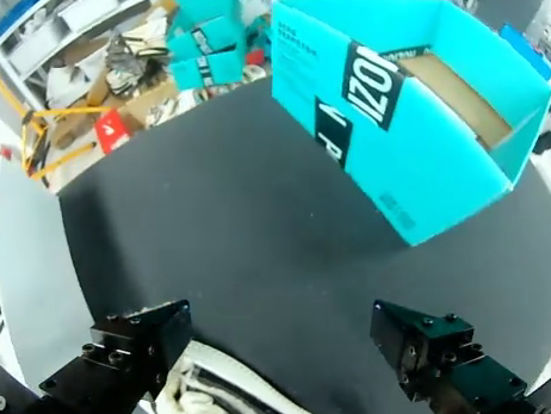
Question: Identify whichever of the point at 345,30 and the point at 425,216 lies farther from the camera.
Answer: Of the two, the point at 345,30 and the point at 425,216, the farther is the point at 345,30.

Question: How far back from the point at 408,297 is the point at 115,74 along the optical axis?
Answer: The depth gap between the point at 408,297 and the farther point at 115,74 is 0.926 m.

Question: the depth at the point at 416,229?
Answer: The estimated depth of the point at 416,229 from the camera is 0.226 m.

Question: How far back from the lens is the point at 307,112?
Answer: The distance from the camera to the point at 307,112 is 0.290 m.

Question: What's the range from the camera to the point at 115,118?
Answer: The distance from the camera to the point at 115,118 comes out to 1.180 m.

